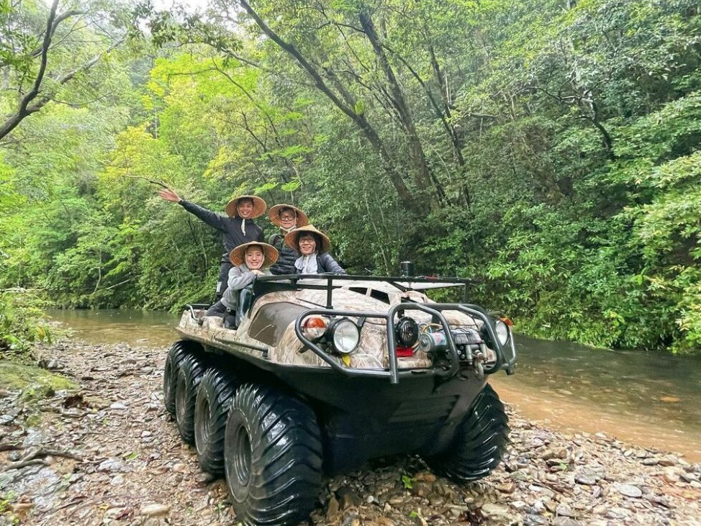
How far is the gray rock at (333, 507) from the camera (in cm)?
314.3
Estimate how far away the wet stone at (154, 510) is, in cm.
332.6
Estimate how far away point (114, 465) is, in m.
4.051
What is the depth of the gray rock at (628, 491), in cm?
359.0
